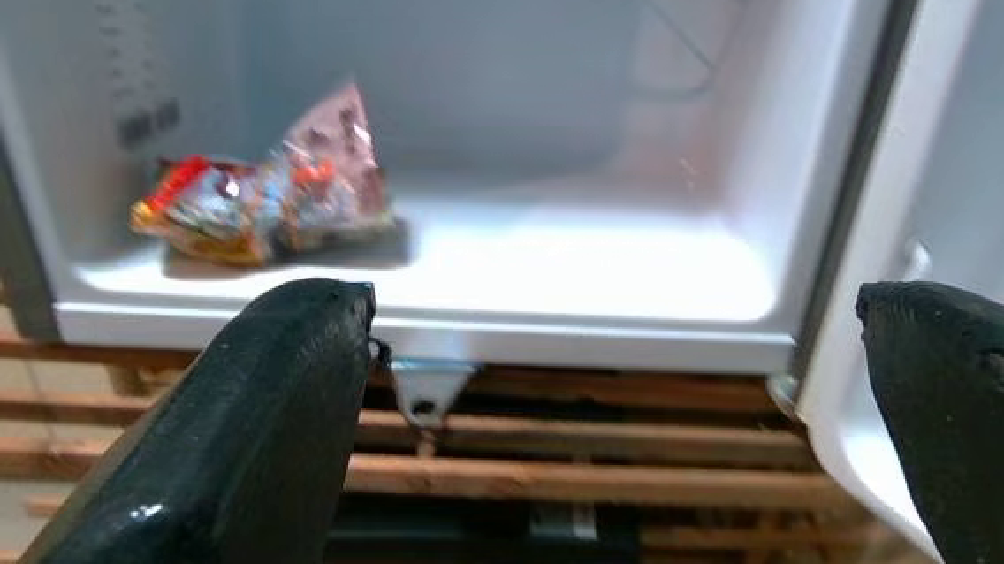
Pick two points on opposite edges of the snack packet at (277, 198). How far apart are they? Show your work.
Physical size ≈ 10.4 cm
Edge pixels: (173, 246), (374, 154)
Size in pixels = √((374 − 173)² + (246 − 154)²) = 221 px
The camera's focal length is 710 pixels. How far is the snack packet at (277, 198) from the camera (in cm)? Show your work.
Distance from the camera = focal length × physical size / size in pixels = 710 × 10.4 / 221 = 33.4 cm
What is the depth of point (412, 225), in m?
0.43
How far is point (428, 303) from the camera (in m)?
0.36
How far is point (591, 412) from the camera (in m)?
0.36
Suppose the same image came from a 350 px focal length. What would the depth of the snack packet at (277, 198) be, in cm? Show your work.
Distance from the camera = focal length × physical size / size in pixels = 350 × 10.4 / 221 = 16.5 cm
